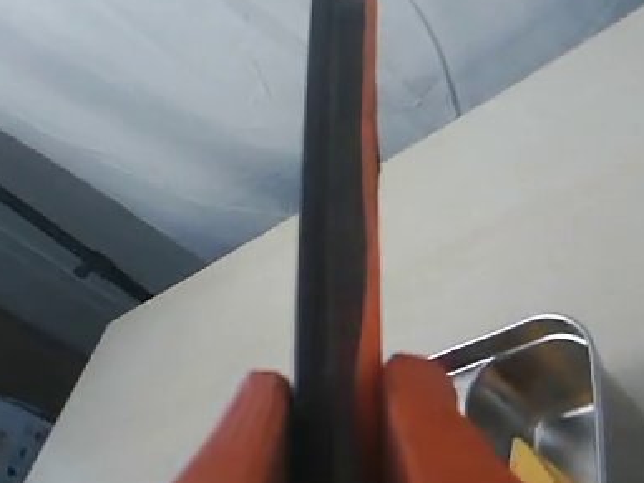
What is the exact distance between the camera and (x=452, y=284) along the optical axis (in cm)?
60.1

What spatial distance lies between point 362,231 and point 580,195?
1.553 feet

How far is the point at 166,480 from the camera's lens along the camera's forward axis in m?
0.75

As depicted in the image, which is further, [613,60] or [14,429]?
[14,429]

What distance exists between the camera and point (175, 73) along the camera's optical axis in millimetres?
874

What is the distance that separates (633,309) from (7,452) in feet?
5.05

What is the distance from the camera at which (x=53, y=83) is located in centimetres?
92.9

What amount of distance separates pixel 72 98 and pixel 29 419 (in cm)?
104.2

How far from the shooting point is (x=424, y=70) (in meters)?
0.80

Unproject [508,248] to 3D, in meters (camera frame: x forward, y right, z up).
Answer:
(0.576, 0.132, -0.005)

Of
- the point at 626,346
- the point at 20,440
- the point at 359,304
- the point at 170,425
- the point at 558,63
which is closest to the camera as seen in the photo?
the point at 359,304

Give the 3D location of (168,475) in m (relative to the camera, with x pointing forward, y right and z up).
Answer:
(0.751, -0.138, -0.210)

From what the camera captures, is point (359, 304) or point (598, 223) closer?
point (359, 304)

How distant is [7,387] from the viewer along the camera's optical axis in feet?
6.27

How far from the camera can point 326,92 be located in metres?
0.12

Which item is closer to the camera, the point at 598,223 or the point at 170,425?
the point at 598,223

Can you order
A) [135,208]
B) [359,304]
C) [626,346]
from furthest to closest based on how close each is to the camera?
[135,208] → [626,346] → [359,304]

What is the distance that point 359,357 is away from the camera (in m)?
0.10

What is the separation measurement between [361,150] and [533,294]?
433 millimetres

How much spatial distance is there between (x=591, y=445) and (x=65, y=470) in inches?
26.95

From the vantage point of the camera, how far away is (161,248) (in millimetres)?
1149

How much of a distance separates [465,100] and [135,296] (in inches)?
23.86

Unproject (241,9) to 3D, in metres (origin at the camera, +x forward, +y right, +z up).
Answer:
(0.785, -0.078, 0.225)
